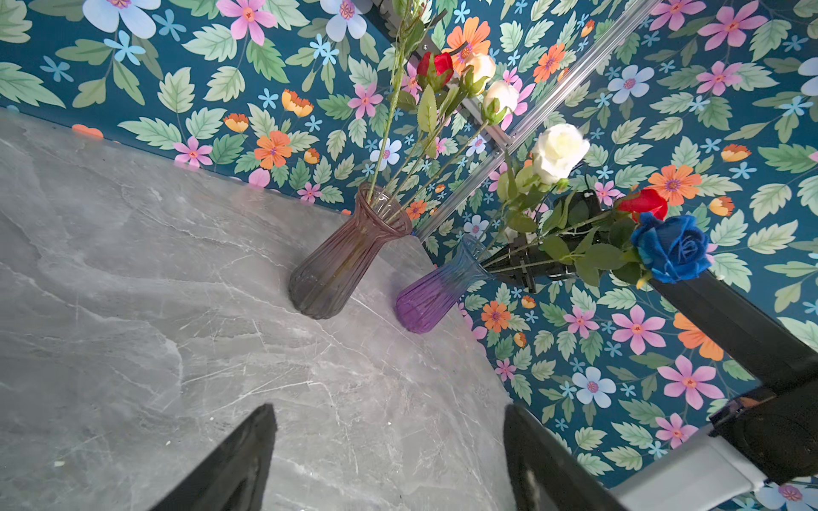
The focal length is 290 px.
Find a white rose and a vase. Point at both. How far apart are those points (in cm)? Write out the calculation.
White rose: pixel (501, 91), depth: about 44.2 cm
Vase: pixel (325, 279), depth: about 44.4 cm
Offset in the image plane: about 38.8 cm
Depth offset = 44.4 - 44.2 = 0.2 cm
Distance = sqrt(offset in the image plane^2 + depth offset^2) = sqrt(38.8^2 + 0.2^2) = 38.8 cm
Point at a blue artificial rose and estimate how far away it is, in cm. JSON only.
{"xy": [669, 263], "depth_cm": 36.6}
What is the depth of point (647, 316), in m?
0.663
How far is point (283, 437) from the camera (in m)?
0.341
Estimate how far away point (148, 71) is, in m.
0.408
